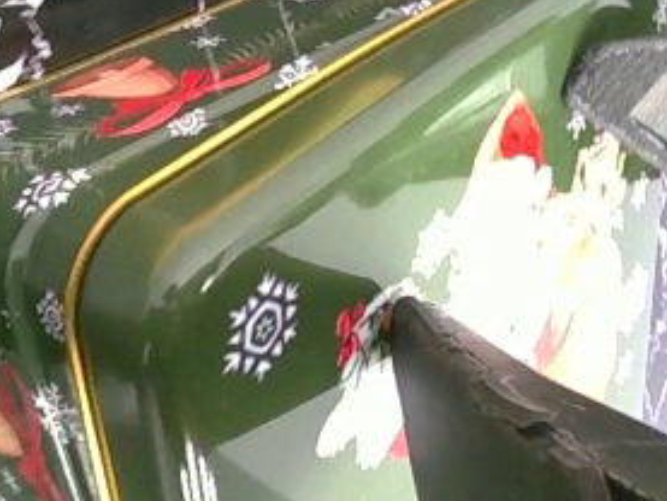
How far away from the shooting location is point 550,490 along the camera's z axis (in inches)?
3.98

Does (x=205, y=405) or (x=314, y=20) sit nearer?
(x=205, y=405)

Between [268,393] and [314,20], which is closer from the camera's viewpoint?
[268,393]

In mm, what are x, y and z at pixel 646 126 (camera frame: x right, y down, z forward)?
(58, -23, 185)

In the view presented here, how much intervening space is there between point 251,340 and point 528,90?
7.7 cm

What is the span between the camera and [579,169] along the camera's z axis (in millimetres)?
201

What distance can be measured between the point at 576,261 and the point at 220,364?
0.114 metres

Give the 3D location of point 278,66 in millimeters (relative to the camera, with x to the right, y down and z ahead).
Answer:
(-9, -31, 155)

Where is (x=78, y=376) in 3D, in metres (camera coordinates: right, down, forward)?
(-0.032, 0.016, 0.117)

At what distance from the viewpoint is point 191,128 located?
137 mm

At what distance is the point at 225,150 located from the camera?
0.131m

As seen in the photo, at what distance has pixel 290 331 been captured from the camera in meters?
0.131

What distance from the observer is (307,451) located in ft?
0.469

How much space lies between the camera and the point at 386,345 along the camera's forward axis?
155 mm

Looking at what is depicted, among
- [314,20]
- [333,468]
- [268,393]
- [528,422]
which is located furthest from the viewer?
[314,20]

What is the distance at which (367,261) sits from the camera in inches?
5.64

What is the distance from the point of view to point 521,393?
0.368ft

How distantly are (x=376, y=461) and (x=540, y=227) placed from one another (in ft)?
0.194

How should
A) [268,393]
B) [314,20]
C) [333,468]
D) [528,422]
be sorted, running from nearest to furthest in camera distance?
[528,422] < [268,393] < [333,468] < [314,20]

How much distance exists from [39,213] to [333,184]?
0.133 feet

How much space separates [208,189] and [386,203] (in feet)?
0.105

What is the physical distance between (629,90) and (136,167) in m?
0.101
